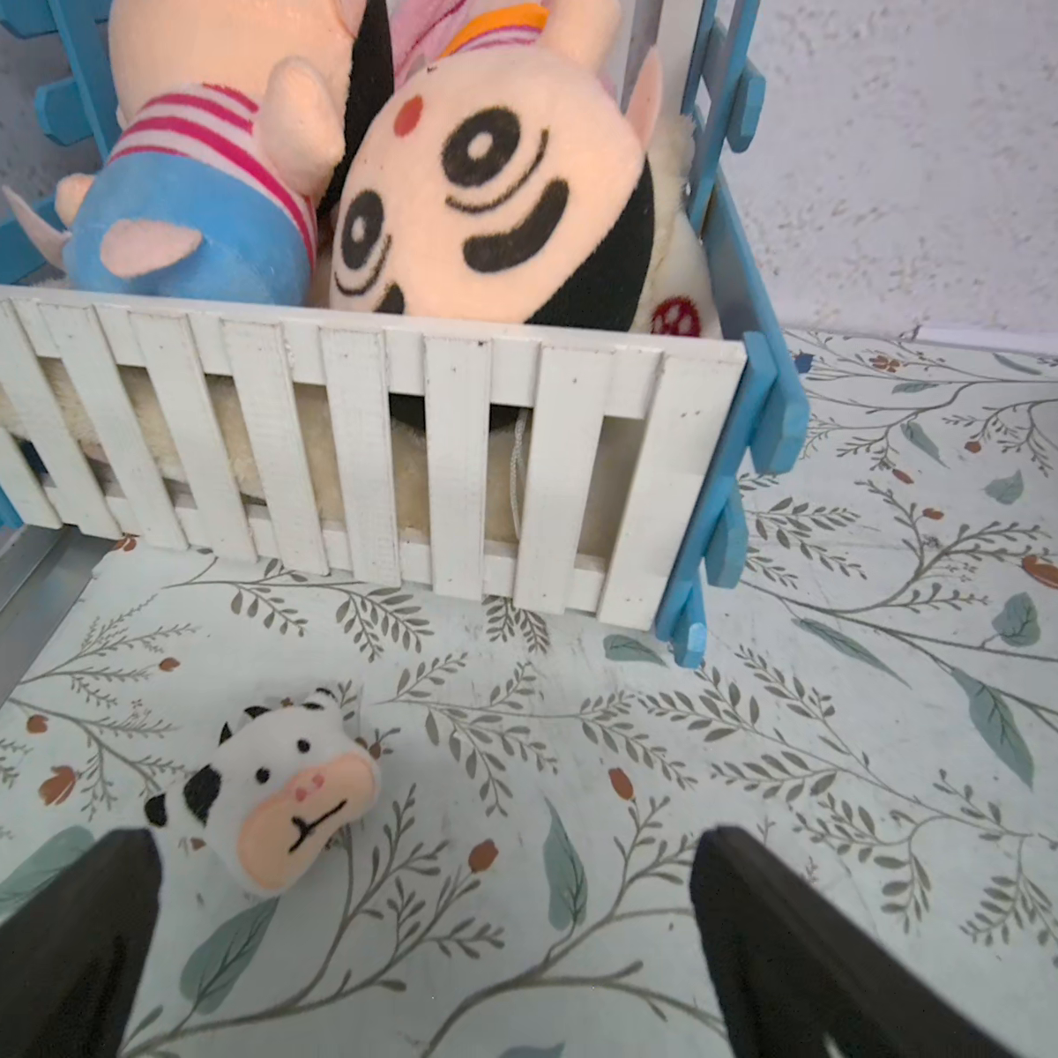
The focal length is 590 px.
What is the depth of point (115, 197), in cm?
18.5
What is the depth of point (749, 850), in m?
0.08
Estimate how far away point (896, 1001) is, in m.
0.06
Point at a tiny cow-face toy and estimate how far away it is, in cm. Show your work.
Position in the image: (290, 780)
Endpoints: (220, 737), (325, 844)
Span in pixels = √((325 - 220)² + (844 - 737)²) = 150 px
Physical span ≈ 4.0 cm
Depth = focal length · physical span / span in pixels = 590 · 4.0 / 150 = 15.7 cm
